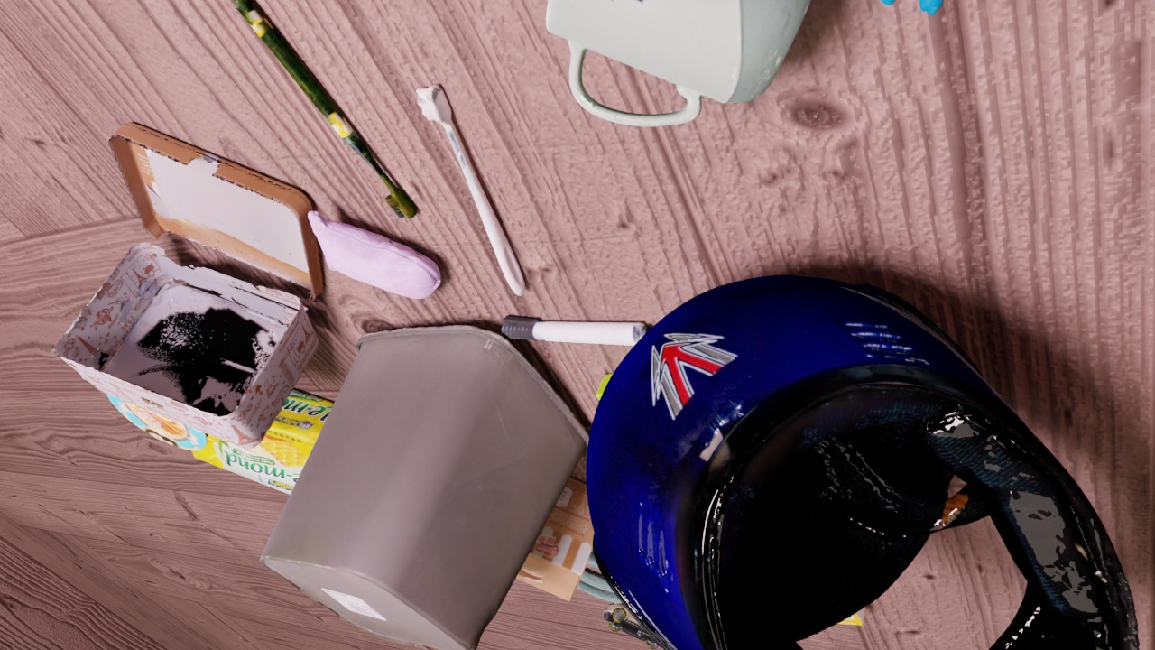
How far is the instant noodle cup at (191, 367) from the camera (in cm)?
84.5
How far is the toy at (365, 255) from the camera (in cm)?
66.5
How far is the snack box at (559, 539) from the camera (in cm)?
84.6
